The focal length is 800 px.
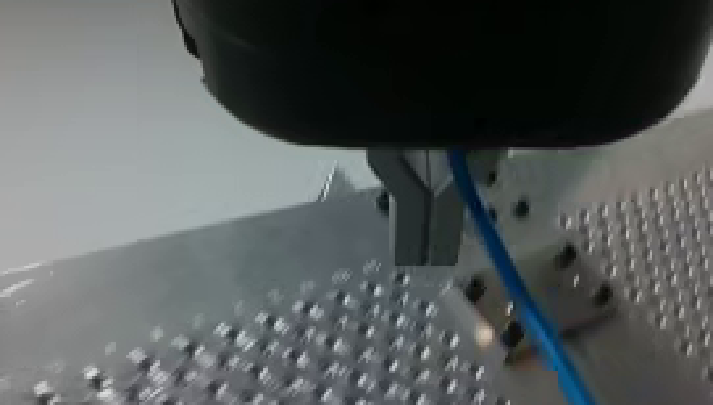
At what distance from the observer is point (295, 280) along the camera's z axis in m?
0.379

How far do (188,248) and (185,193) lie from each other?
4.5cm

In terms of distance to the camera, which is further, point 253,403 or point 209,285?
point 209,285

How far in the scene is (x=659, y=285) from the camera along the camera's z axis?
18.89 inches

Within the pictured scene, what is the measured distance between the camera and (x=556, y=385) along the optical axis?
15.36 inches

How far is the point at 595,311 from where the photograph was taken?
434 mm

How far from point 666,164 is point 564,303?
8.55 inches

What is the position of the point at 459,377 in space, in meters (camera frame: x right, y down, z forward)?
(0.048, 0.082, 0.372)

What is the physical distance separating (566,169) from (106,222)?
30.8cm

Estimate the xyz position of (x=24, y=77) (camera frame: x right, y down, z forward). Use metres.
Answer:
(-0.173, -0.065, 0.422)

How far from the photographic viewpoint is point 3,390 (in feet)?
0.956

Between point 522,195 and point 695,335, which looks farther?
point 522,195

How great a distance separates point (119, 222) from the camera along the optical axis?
0.374 meters

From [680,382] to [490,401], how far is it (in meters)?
0.123

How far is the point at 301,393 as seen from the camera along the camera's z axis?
0.335 metres

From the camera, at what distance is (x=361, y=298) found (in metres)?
0.386

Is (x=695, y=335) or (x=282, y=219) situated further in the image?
(x=695, y=335)
